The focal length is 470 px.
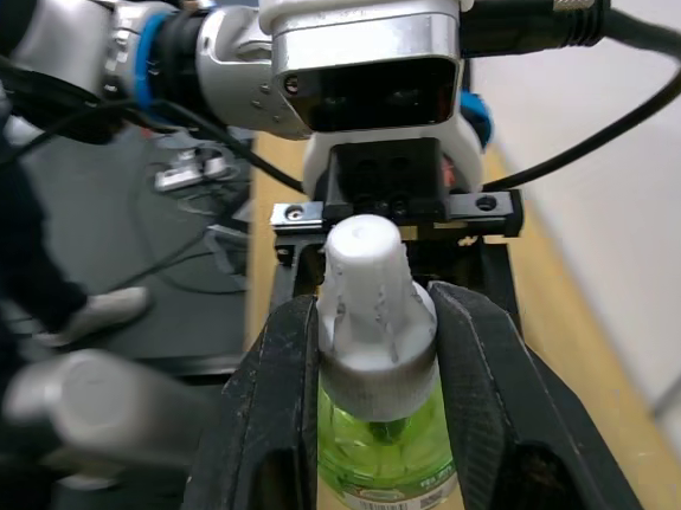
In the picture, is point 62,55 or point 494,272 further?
point 62,55

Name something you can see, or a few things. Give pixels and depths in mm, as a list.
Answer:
- white cap (366,292): 82 mm

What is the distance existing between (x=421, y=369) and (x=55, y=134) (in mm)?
269

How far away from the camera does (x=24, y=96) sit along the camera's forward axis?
247mm

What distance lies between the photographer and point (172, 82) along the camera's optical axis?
240mm

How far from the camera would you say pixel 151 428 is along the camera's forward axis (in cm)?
40.2

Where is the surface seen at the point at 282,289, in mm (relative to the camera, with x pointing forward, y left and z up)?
(145, 18, -11)

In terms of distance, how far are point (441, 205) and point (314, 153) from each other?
51 mm

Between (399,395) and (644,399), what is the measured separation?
1.142 feet

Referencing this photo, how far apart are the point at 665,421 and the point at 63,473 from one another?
1.580 ft

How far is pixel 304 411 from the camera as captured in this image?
0.211 feet

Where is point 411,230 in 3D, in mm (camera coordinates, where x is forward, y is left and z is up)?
(151, -23, 8)

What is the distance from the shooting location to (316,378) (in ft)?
0.247

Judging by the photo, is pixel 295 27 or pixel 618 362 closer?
pixel 295 27

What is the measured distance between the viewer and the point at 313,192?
177mm

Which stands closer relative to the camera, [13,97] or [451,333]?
[451,333]

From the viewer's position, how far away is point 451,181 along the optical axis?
174mm

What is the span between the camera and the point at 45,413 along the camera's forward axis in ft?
1.155
